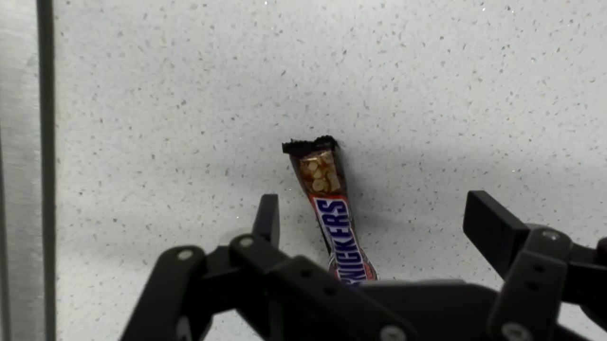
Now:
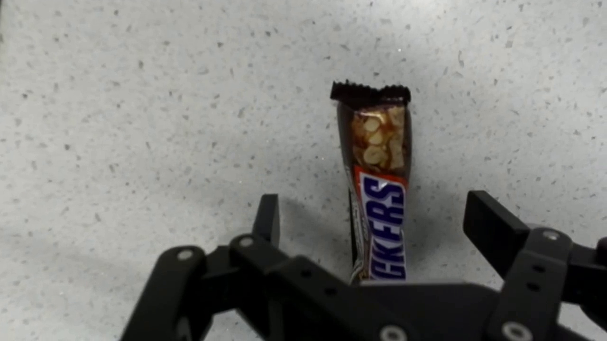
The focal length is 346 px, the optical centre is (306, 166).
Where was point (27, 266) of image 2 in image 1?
[103, 306]
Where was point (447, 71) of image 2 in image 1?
[359, 115]
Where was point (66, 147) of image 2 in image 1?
[115, 220]
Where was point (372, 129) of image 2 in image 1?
[314, 168]
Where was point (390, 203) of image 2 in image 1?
[337, 213]
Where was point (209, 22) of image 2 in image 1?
[193, 120]
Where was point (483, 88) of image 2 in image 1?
[387, 120]
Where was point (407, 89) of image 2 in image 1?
[331, 137]
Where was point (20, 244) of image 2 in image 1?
[96, 292]
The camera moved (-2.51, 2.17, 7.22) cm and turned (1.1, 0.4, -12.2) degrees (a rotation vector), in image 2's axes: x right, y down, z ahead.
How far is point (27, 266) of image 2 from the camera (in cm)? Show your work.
In image 1: (103, 306)
Lens distortion: small
With the camera's turn undone = (103, 306) rotated by (-1.1, -0.4, 12.2) degrees = (72, 267)
Shift in x = 72 - 27 = 45 px
Pixels from centre = 72 - 306 = -234 px
Depth = (focal length × move right - pixels from centre × move ahead) / shift = (346 × (-2.51) - (-234) × 7.22) / 45 = (-868.46 - (-1689.48)) / 45 = 821.02 / 45 = 18.2 cm
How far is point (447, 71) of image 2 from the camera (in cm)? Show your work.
In image 1: (359, 115)
Lens distortion: small
With the camera's turn undone = (359, 115) rotated by (-1.1, -0.4, 12.2) degrees = (365, 134)
Shift in x = 365 - 447 = -82 px
Pixels from centre = 365 - 306 = 59 px
Depth = (focal length × move right - pixels from centre × move ahead) / shift = (346 × (-2.51) - 59 × 7.22) / (-82) = (-868.46 - 425.98) / (-82) = -1294.44 / (-82) = 15.8 cm
